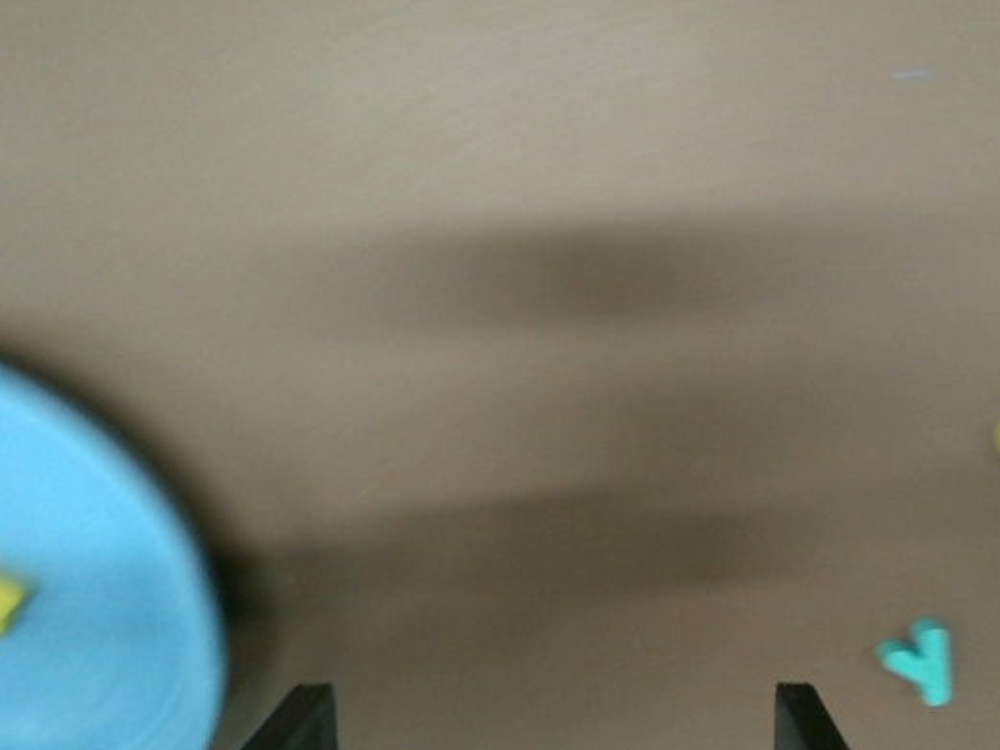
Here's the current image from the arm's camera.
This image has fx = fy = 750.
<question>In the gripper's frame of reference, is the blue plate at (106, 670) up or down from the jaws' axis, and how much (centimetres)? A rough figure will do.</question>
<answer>down by 3 cm</answer>
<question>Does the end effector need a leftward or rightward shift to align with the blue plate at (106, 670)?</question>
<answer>left</answer>
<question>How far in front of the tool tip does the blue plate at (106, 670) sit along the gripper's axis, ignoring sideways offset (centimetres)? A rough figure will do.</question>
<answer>9 cm</answer>
